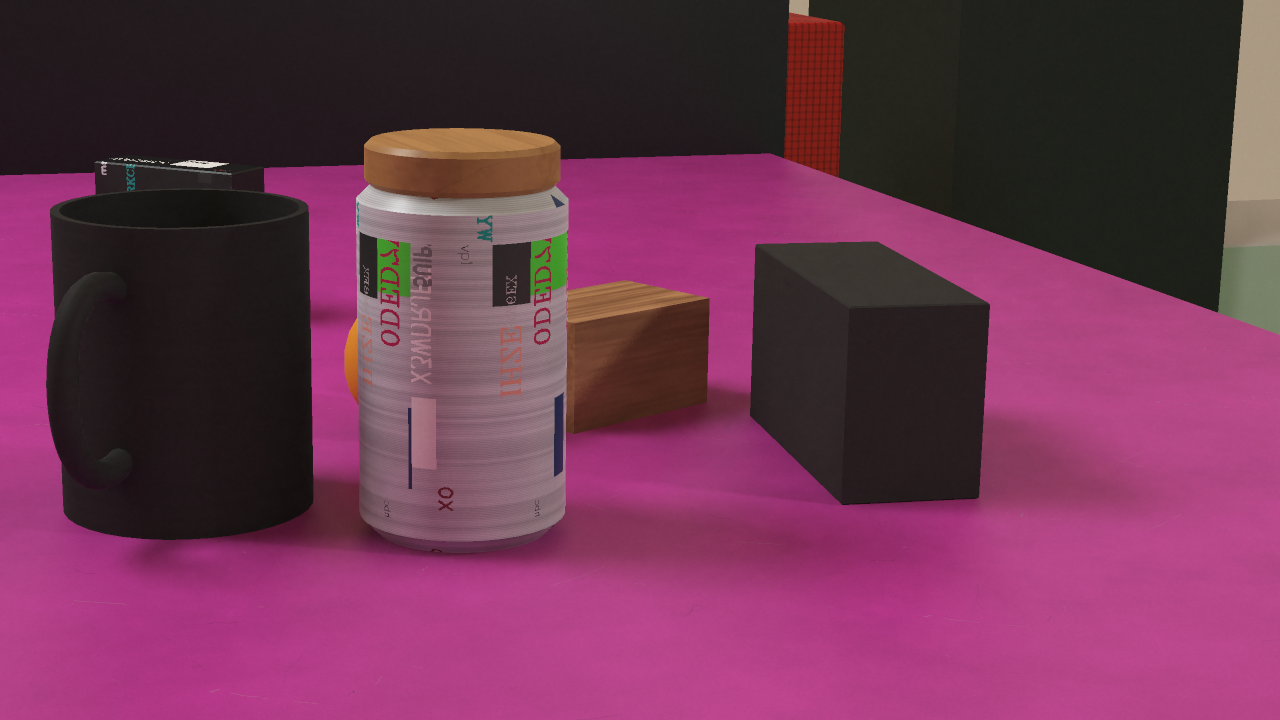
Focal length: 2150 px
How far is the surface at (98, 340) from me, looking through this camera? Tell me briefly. About 28.4 in.
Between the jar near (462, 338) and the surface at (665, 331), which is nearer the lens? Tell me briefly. The jar near (462, 338).
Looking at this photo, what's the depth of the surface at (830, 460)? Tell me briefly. About 31.4 in.
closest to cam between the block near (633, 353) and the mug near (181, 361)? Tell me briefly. The mug sits closer.
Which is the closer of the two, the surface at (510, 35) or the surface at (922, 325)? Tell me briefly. The nearer one is the surface at (922, 325).
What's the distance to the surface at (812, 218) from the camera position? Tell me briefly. Roughly 55.5 in.
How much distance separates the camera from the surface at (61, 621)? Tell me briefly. 25.7 in.
